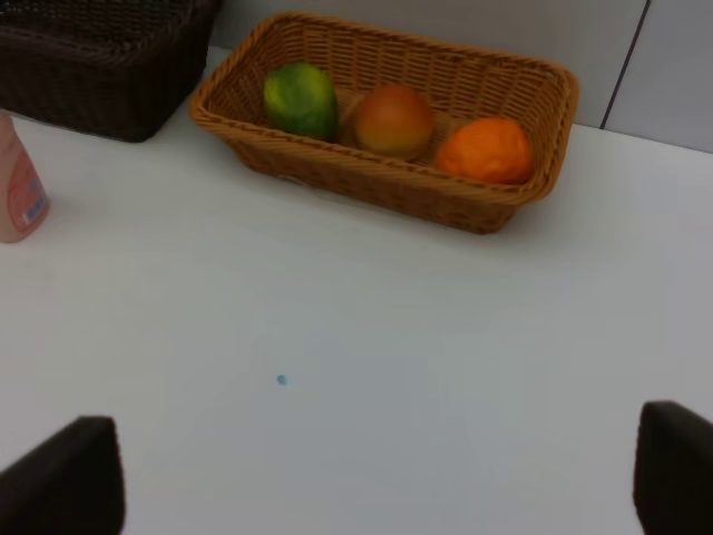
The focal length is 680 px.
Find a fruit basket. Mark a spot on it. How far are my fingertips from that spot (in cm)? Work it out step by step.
Where the fingertips would meet: pixel (374, 438), depth ≈ 12.0 cm
Fruit basket: pixel (384, 187), depth ≈ 52.0 cm
Forward = object depth − fingertip depth = 52.0 − 12.0 = 40.0 cm
Right of the fingertips ≈ 1.6 cm
Down from the fingertips ≈ -9.3 cm
Distance = √(forward² + right² + down²) = √(40.0² + 1.6² + (-9.3)²) = 41.1 cm
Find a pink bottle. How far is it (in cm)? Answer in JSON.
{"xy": [17, 184], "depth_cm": 47.8}
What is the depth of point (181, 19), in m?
0.554
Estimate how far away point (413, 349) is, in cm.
45.8
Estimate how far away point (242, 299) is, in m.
0.478
